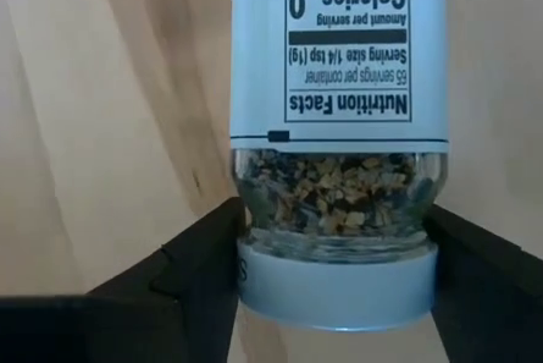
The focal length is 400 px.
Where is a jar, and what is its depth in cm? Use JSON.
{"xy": [339, 33], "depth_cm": 7.2}
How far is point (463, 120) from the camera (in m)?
0.11
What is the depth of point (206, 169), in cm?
12.0
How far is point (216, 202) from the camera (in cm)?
12.0
